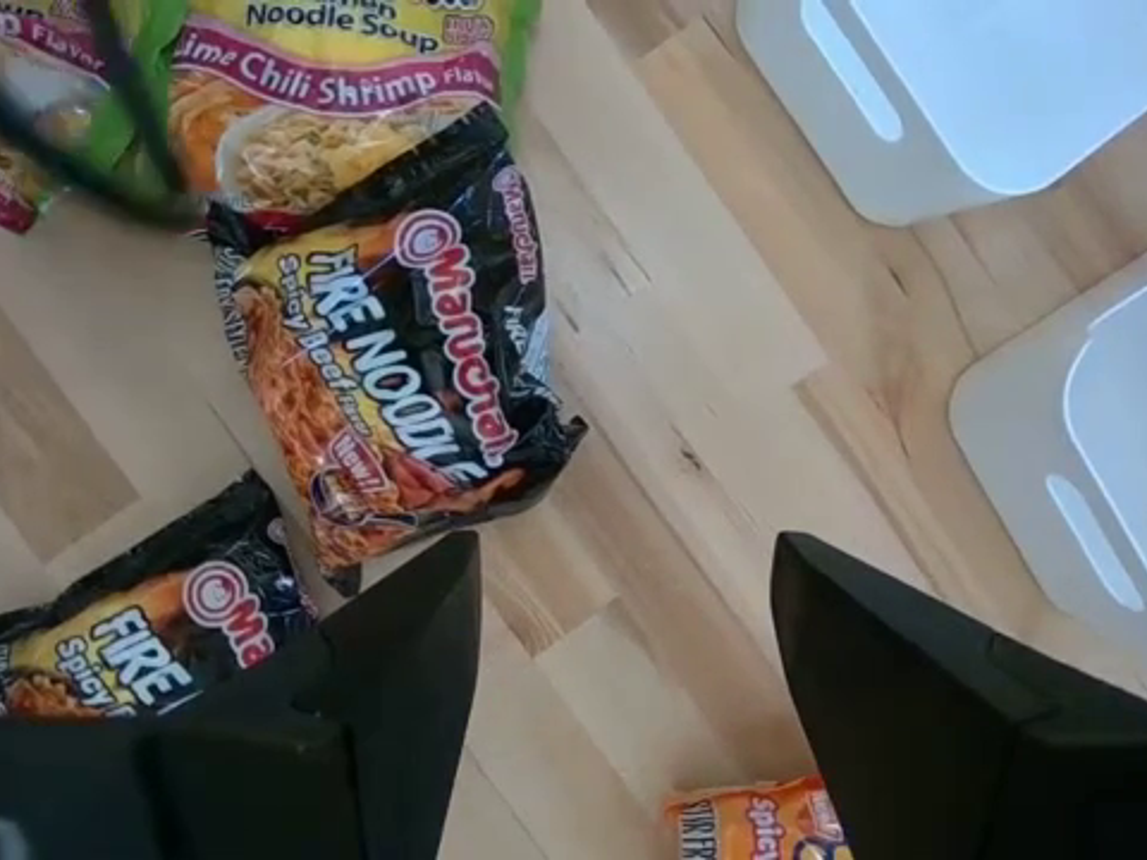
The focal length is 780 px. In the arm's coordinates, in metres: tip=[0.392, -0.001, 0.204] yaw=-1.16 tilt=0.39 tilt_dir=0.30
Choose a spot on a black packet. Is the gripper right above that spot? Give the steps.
Black packet: at (395, 359)
Spot straight below the gripper: (561, 496)
Offset right in the picture ~ -0.060 m
Offset up in the picture ~ 0.050 m
Picture right, in the arm's axes = (cos(yaw), sin(yaw)) = (cos(-1.16), sin(-1.16)) = (0.399, -0.917)
Picture up, in the arm's axes = (-sin(yaw), cos(yaw)) = (0.917, 0.399)
Move = offset right * picture right + offset up * picture up = -0.060 * (0.399, -0.917) + 0.050 * (0.917, 0.399) = (0.022, 0.075) m
New position = tip + move = (0.392, -0.001) + (0.022, 0.075) = (0.414, 0.074) m
Length of the move = sqrt(0.022**2 + 0.075**2) = 0.078 m
Lined up (within 0.02 m)? 0.078 >= 0.02, so no
